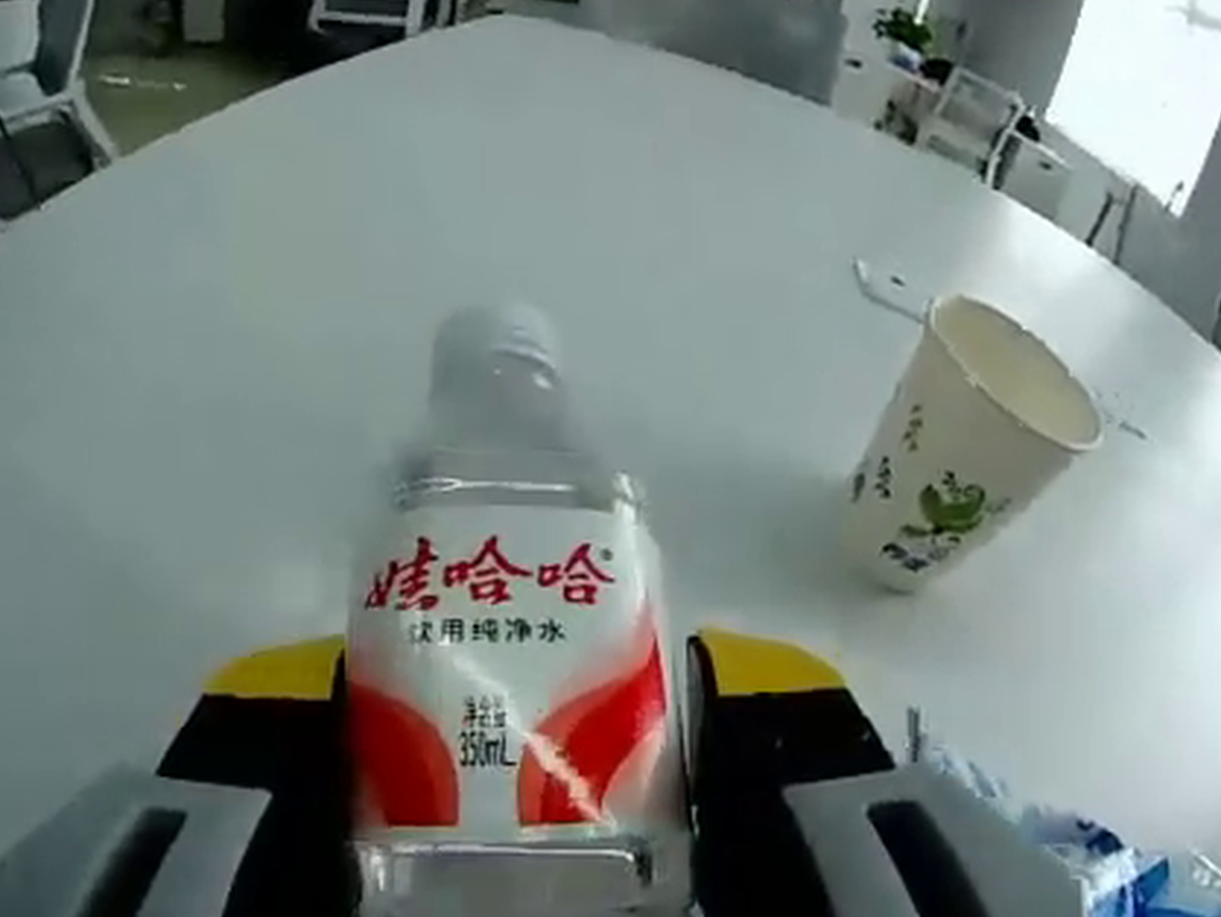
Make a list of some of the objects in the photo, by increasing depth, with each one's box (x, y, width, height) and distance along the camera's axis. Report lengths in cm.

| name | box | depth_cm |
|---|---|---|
| white paper cup | [844, 295, 260, 295] | 12.6 |
| white office chair | [914, 67, 108, 114] | 230.9 |
| green potted plant | [873, 6, 62, 64] | 255.8 |

